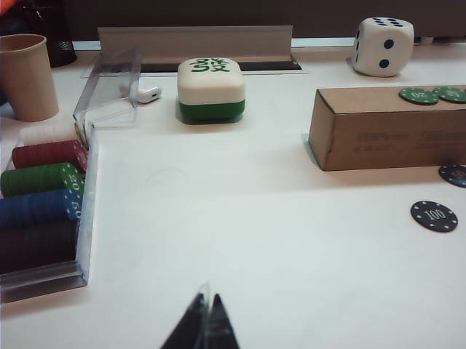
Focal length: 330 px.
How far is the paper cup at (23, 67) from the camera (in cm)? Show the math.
Actual size ≈ 11.1 cm
Endpoints: (17, 34), (33, 121)
Size in the image = √((33 - 17)² + (121 - 34)²) = 88 px
Depth = focal length · actual size / size in the image = 330 · 11.1 / 88 = 41.6 cm
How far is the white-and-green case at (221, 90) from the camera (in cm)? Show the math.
Actual size ≈ 8.4 cm
Endpoints: (178, 90), (245, 90)
Size in the image = 245 - 178 = 67 px
Depth = focal length · actual size / size in the image = 330 · 8.4 / 67 = 41.4 cm
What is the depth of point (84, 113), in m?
0.443
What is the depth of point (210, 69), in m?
0.424
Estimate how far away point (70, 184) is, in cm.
29.1
